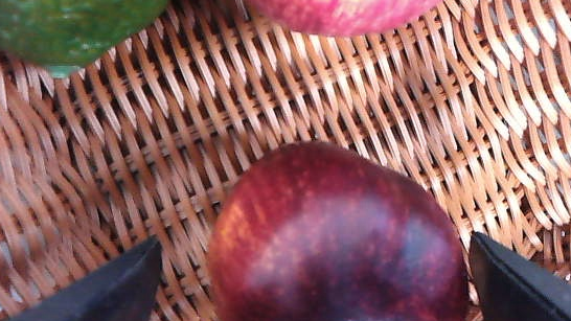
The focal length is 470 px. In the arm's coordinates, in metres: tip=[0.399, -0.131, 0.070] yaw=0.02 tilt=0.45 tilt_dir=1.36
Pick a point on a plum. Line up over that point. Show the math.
Plum: pixel (336, 269)
Going straight down, the gripper lands at: (321, 248)
Offset right in the picture: about 0.000 m
Offset up in the picture: about 0.000 m
Picture right, in the arm's axes = (cos(yaw), sin(yaw)) = (cos(0.02), sin(0.02)) = (1.000, 0.020)
Picture up, in the arm's axes = (-sin(yaw), cos(yaw)) = (-0.020, 1.000)
Move = offset right * picture right + offset up * picture up = 0.000 * (1.000, 0.020) + 0.000 * (-0.020, 1.000) = (0.000, 0.000) m
Target = tip + move = (0.399, -0.131) + (0.000, 0.000) = (0.399, -0.131) m
Distance to move = sqrt(0.000^2 + 0.000^2) = 0.000 m
Lined up to begin with (within 0.02 m)? 0.000 < 0.02, so yes
